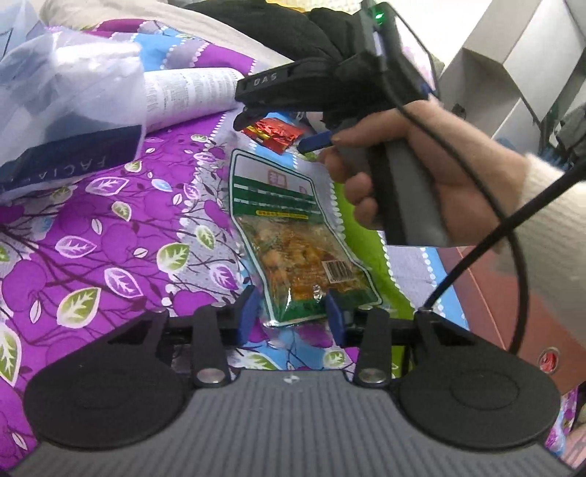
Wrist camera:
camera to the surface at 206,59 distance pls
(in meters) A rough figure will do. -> 0.30m.
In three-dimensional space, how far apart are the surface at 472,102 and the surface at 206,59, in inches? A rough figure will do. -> 89in.
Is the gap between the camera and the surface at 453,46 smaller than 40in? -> No.
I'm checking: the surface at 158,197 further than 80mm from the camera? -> Yes.
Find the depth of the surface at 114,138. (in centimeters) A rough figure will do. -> 10cm.
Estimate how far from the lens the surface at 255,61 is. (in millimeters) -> 362mm.
